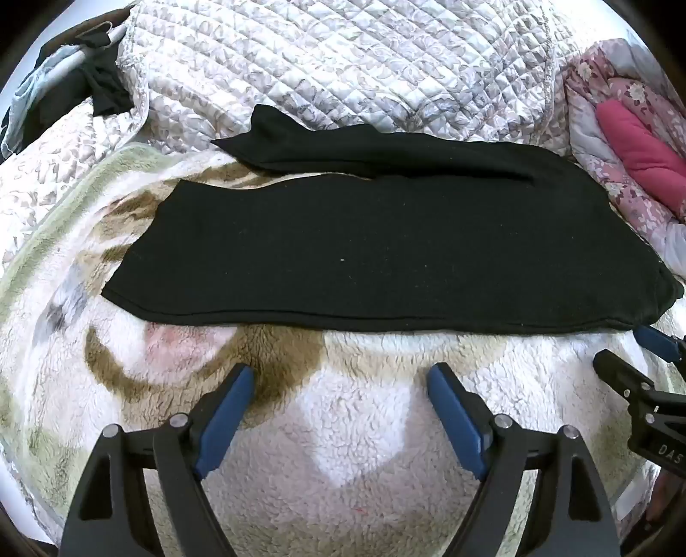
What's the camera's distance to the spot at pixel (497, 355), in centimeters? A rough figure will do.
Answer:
About 11 cm.
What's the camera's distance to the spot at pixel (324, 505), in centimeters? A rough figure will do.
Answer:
About 8 cm.
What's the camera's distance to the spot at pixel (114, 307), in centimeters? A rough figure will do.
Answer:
About 14 cm.
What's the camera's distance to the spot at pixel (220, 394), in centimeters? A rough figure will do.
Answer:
About 8 cm.
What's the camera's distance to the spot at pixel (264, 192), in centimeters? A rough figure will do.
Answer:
About 23 cm.
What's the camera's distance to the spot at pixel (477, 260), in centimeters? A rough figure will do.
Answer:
About 15 cm.
